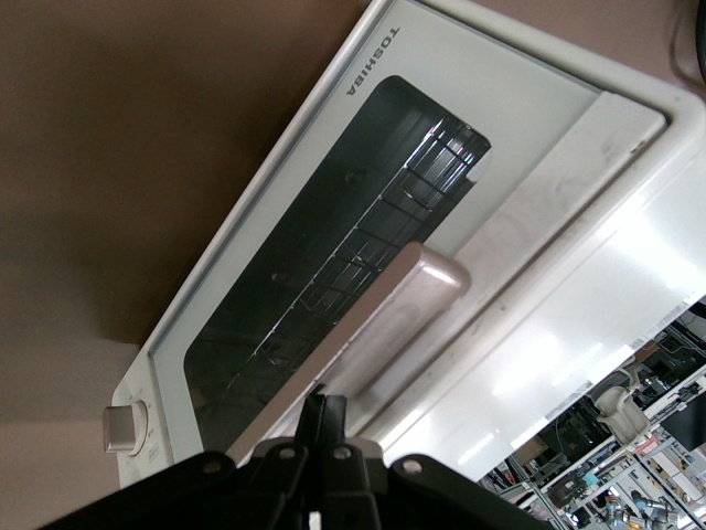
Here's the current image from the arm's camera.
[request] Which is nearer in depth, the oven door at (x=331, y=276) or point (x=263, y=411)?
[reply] point (x=263, y=411)
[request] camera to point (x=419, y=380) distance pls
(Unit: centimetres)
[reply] 15.6
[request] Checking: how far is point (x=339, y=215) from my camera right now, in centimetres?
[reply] 21.7
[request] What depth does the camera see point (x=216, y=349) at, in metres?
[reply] 0.264
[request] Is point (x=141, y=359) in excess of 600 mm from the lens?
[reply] no
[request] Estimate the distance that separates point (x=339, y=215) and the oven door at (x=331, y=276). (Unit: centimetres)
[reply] 3.1
